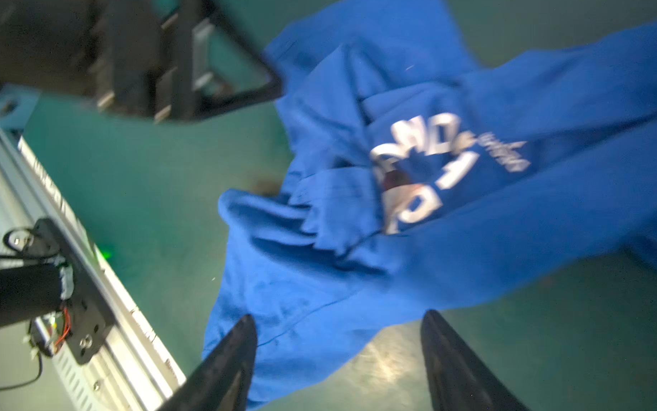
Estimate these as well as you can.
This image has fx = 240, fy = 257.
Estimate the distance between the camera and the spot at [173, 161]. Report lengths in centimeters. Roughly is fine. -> approx. 29 centimeters
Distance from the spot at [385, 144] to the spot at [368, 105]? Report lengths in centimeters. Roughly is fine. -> approx. 3 centimeters
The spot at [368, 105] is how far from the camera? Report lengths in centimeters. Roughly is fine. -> approx. 19 centimeters
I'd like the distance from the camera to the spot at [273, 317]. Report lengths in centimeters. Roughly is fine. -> approx. 20 centimeters
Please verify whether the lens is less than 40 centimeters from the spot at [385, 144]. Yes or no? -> yes
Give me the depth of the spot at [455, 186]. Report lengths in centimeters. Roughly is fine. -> approx. 17 centimeters
